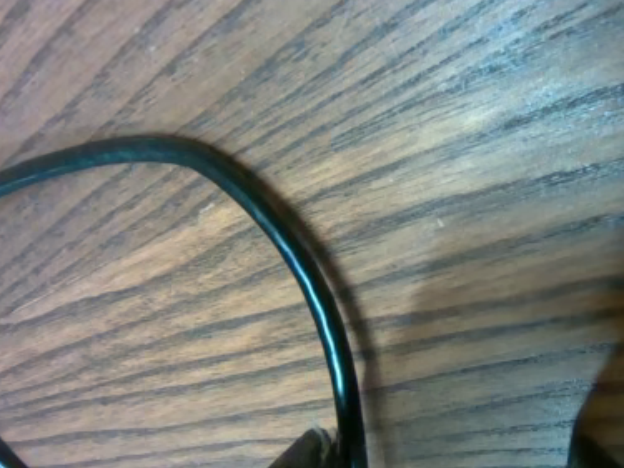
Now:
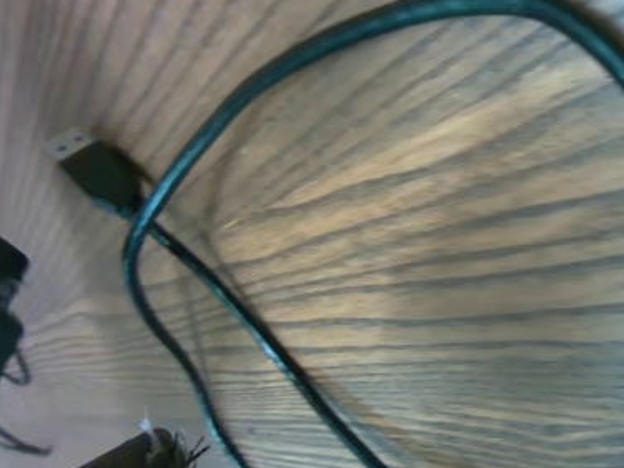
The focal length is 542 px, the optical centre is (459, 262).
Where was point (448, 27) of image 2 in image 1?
[133, 167]
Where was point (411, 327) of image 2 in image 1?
[148, 435]
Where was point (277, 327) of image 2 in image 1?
[18, 446]
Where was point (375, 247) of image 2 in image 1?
[103, 360]
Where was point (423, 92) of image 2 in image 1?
[122, 220]
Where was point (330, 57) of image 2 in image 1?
[35, 185]
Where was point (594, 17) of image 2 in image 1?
[240, 169]
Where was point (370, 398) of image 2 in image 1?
out of view
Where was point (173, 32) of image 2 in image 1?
out of view
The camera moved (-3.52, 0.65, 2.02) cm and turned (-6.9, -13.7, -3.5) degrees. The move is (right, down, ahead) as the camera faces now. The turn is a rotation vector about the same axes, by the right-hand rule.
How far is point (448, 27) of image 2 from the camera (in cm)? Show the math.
Same point in image 1: (133, 167)
Lens distortion: small
Corrected for the turn = (133, 167) rotated by (6.9, 13.7, 3.5) degrees = (291, 97)
Disparity in x = 291 - 448 = -157 px
Pixels from centre = 291 - 459 = -168 px
Depth = (focal length * move right - pixels from centre * move ahead) / disparity = (542 * (-3.52) - (-168) * 2.02) / (-157) = (-1907.84 - (-339.36)) / (-157) = -1568.48 / (-157) = 10.0 cm
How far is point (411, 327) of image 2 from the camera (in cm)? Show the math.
Same point in image 1: (148, 435)
Lens distortion: small
Corrected for the turn = (148, 435) rotated by (6.9, 13.7, 3.5) degrees = (301, 339)
Disparity in x = 301 - 411 = -110 px
Pixels from centre = 301 - 459 = -158 px
Depth = (focal length * move right - pixels from centre * move ahead) / disparity = (542 * (-3.52) - (-158) * 2.02) / (-110) = (-1907.84 - (-319.16)) / (-110) = -1588.68 / (-110) = 14.4 cm
